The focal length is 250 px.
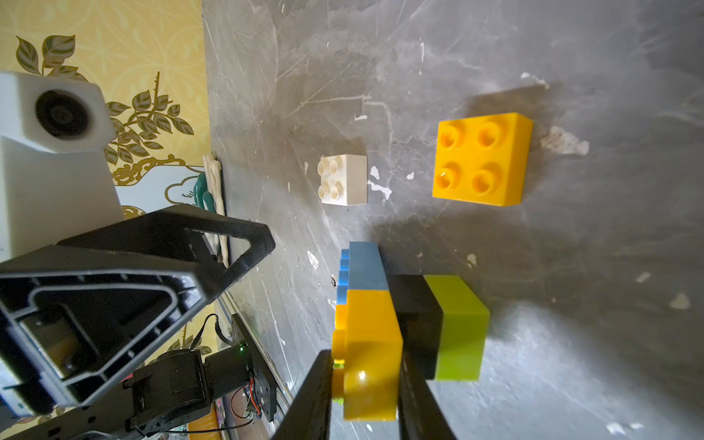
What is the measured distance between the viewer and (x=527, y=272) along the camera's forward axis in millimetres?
106

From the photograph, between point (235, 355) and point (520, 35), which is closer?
point (520, 35)

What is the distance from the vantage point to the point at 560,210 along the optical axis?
0.315 ft

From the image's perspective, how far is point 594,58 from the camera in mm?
85

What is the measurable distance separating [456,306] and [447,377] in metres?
0.028

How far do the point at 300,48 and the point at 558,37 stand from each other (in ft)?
0.659

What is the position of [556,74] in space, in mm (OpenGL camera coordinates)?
(74, 52, -93)

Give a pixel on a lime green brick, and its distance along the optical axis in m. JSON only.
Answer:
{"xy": [459, 328], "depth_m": 0.102}

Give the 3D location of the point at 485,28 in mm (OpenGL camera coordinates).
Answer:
(55, 80, -110)

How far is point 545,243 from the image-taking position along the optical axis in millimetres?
101

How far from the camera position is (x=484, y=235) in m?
0.118

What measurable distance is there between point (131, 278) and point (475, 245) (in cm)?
16.0

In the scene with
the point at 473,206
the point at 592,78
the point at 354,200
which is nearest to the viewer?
the point at 592,78

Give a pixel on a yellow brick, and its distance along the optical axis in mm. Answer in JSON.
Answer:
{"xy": [371, 342], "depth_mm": 79}

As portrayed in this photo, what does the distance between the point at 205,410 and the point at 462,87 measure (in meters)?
0.489

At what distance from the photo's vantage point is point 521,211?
0.106 m

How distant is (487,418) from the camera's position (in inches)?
4.92

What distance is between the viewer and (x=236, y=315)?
479mm

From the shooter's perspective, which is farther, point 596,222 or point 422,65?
point 422,65
